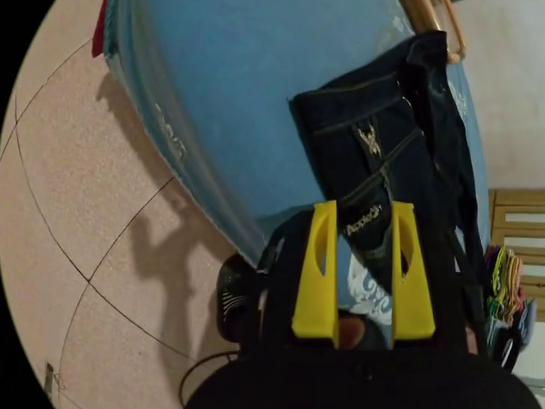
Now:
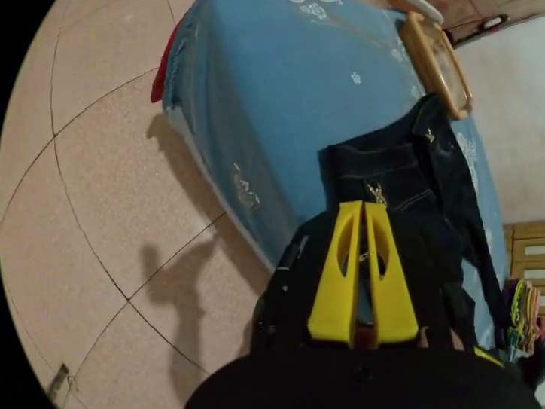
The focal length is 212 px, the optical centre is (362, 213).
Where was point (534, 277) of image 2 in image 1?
[514, 245]
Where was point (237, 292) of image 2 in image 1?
[197, 260]
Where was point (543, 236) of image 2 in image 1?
[525, 205]
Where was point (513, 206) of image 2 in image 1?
[497, 171]
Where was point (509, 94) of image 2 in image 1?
[502, 57]
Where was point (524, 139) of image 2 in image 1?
[514, 105]
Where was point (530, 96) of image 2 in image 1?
[525, 62]
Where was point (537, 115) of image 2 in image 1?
[530, 82]
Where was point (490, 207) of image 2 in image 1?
[477, 168]
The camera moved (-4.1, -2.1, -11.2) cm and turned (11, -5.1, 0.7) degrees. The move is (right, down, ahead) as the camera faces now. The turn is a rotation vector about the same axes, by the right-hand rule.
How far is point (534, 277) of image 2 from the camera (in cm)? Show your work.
In image 1: (514, 245)
Lens distortion: too large to triangulate
Estimated depth ≈ 225.8 cm
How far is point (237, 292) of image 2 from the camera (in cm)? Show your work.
In image 1: (197, 260)
Lens distortion: too large to triangulate
Estimated depth ≈ 77.8 cm
